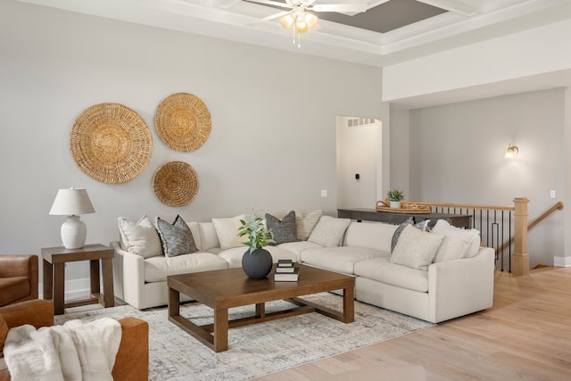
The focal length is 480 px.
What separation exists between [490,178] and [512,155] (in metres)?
0.58

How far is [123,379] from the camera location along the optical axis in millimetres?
2361

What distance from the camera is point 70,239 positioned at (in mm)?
4656

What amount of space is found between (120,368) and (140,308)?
90.6 inches

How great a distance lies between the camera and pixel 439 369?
3.22 m

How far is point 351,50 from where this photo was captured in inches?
263

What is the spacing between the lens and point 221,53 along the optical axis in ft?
20.3

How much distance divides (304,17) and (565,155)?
4.87m

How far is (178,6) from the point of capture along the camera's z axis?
519 cm

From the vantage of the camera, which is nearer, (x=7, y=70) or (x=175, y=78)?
(x=7, y=70)

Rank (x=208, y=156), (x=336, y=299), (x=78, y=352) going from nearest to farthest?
(x=78, y=352), (x=336, y=299), (x=208, y=156)

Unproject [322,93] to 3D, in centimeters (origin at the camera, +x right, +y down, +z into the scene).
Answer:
(55, -145, 717)

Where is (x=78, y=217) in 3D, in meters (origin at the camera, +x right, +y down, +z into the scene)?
(-2.08, 0.27, 4.82)

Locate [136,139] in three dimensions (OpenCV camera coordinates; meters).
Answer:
(-1.71, -0.59, 5.55)

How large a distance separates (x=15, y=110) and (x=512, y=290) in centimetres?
567

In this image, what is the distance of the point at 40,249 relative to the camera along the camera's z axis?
4.98m

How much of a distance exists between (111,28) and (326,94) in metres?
3.18

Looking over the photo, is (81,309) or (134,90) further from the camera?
(134,90)

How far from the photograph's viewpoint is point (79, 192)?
4.68m

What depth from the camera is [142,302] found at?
4.55m

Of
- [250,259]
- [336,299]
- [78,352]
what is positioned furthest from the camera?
[336,299]

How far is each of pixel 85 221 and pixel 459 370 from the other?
4000 mm

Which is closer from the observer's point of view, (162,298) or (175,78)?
(162,298)
